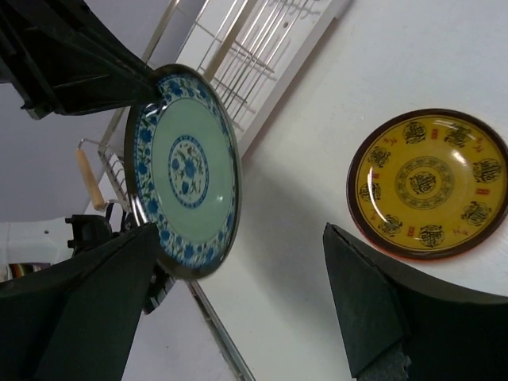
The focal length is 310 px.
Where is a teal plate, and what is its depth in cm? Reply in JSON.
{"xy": [182, 163], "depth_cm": 22.4}
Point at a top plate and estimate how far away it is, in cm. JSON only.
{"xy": [427, 178], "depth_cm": 31.1}
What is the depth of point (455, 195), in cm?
29.3
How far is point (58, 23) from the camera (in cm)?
20.3
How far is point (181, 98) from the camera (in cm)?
21.3
